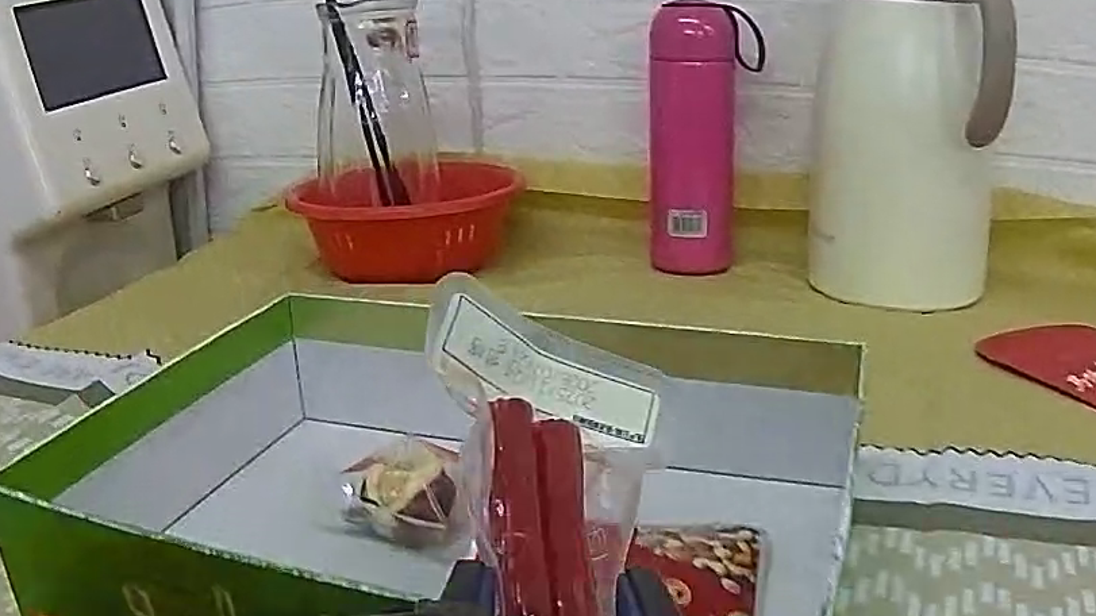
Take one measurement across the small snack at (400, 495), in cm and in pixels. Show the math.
Real size ≈ 4.2 cm
Opposite edges: (400, 439), (400, 545)
Size in the image = 545 − 439 = 106 px
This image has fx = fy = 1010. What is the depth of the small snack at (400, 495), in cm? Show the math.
Depth = focal length × real size / size in the image = 1010 × 4.2 / 106 = 40.0 cm
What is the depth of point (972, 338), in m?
0.601
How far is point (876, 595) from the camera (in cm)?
35.4
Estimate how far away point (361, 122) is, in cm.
73.5
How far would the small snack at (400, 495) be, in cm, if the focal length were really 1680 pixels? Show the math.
Depth = focal length × real size / size in the image = 1680 × 4.2 / 106 = 66.6 cm
